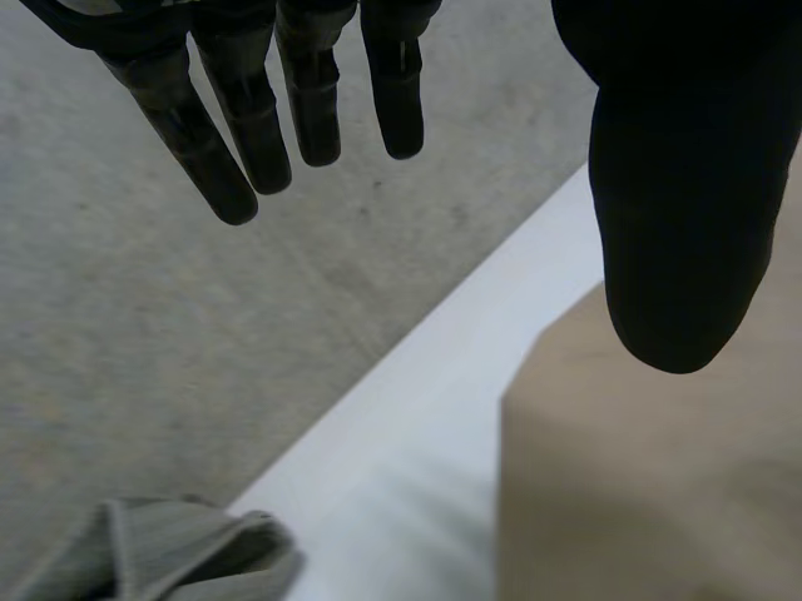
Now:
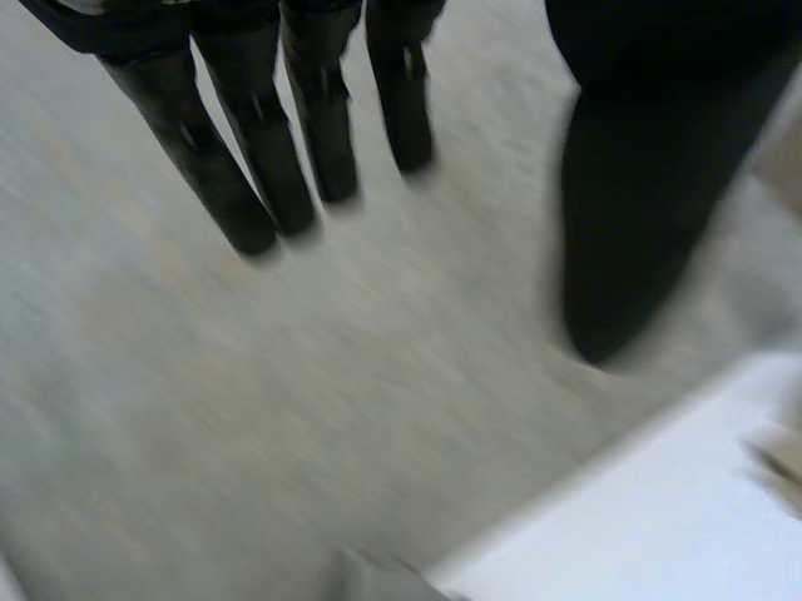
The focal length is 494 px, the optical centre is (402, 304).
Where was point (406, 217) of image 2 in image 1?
[129, 116]
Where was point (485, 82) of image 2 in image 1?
out of view
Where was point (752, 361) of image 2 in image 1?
[506, 242]
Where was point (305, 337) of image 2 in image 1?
[14, 274]
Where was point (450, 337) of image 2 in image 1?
[208, 252]
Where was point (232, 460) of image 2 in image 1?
out of view
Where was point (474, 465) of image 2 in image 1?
[258, 384]
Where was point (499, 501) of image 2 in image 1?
[291, 414]
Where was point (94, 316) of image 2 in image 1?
out of view
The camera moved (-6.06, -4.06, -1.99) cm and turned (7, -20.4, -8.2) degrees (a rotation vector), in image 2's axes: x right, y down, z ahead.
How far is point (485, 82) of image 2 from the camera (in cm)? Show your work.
In image 1: out of view, so can't triangulate
Estimated depth ≈ 59.0 cm
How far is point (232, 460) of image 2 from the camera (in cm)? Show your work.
In image 1: out of view, so can't triangulate
Estimated depth ≈ 53.2 cm
